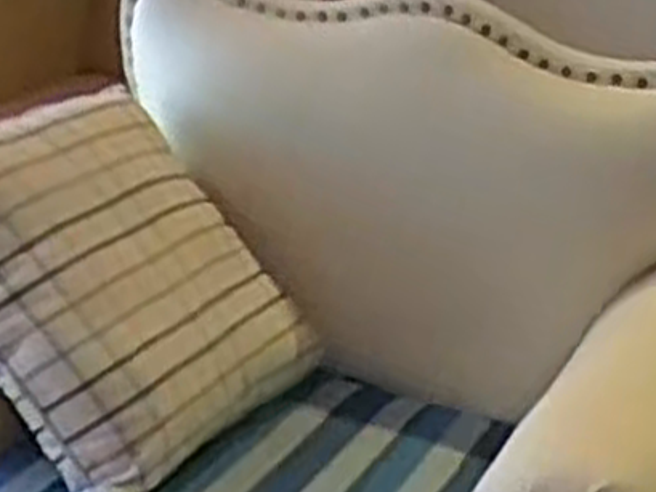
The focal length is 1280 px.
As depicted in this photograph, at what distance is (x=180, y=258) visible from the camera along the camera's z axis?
5.037ft

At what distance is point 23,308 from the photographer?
141.6cm

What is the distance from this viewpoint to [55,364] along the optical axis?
1.376 metres

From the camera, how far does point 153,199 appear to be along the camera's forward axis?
5.280 feet

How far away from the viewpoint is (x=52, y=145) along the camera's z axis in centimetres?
162.1

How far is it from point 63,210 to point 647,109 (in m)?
1.060

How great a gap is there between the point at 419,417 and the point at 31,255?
501 mm

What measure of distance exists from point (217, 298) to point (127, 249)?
0.123 meters

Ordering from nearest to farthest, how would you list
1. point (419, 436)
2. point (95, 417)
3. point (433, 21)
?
point (95, 417) → point (419, 436) → point (433, 21)

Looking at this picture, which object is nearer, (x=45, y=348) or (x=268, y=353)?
(x=45, y=348)

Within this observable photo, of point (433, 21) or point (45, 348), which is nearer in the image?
point (45, 348)

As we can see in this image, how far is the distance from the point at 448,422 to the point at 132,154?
20.70 inches

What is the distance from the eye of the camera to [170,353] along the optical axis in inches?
57.68

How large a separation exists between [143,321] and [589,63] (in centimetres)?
102.8

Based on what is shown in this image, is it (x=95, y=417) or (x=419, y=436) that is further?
(x=419, y=436)

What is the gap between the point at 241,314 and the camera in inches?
61.53

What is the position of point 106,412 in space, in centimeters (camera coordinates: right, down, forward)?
(-23.0, 17.6, 138.0)

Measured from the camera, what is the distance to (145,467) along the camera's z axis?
1.371 meters

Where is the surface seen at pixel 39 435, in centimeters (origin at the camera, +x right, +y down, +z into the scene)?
(-30.2, 20.0, 139.5)

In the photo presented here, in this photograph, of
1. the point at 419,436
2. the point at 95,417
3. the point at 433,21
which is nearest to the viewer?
the point at 95,417

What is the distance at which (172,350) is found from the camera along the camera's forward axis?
4.830 ft

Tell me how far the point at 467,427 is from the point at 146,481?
0.457 metres

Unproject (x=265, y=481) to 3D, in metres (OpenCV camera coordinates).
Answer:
(-0.069, 0.265, 1.454)
